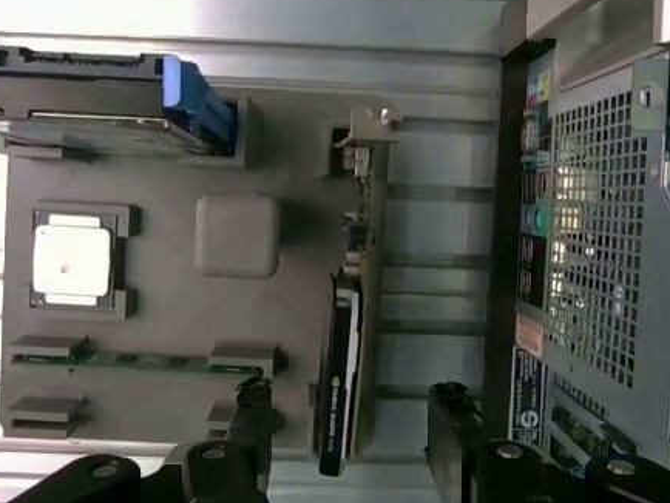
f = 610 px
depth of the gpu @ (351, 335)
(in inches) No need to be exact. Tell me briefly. The gpu @ (351, 335) lies at roughly 11 in from the camera.
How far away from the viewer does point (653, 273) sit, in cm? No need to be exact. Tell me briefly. In camera coordinates, point (653, 273) has a depth of 21 cm.
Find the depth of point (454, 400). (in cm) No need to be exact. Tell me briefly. The estimated depth of point (454, 400) from the camera is 14 cm.
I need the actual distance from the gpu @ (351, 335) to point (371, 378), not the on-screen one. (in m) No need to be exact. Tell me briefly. Going straight from the gpu @ (351, 335) to point (371, 378) covers 0.09 m.
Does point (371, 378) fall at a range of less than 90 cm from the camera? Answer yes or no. yes
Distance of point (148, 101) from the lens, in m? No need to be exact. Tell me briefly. The distance between the lens and point (148, 101) is 0.20 m.
